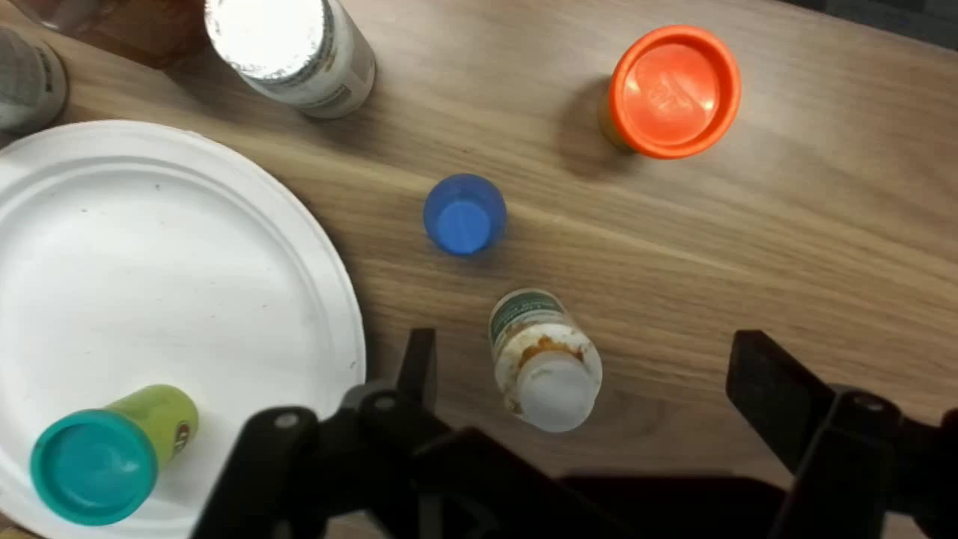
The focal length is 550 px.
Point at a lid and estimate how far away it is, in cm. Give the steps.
Pixel: (676, 81)
Edges: (609, 92), (740, 92)
Span in the image = 740 - 609 = 131 px
Real span ~ 5.1 cm
Depth = focal length * real span / span in the image = 550 * 5.1 / 131 = 21.4 cm
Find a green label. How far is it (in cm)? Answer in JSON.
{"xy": [530, 302], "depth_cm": 24.7}
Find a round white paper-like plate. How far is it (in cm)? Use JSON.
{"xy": [174, 279], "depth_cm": 27.6}
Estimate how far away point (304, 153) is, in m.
0.269
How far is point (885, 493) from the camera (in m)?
0.084
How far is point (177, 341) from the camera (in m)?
0.281
